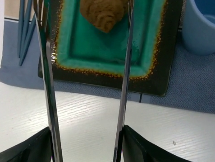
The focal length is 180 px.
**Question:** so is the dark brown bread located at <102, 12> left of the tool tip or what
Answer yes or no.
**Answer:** no

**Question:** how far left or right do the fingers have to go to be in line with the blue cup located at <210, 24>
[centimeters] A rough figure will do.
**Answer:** 11 cm right to line up with the blue cup located at <210, 24>.

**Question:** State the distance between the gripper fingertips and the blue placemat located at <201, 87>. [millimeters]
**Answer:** Around 204 mm, I'd say.

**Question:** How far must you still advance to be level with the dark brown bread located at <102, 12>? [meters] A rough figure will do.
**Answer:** 0.17 m along the approach axis.

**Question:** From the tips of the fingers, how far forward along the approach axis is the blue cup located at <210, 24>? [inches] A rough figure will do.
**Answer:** Looks like 3 in.

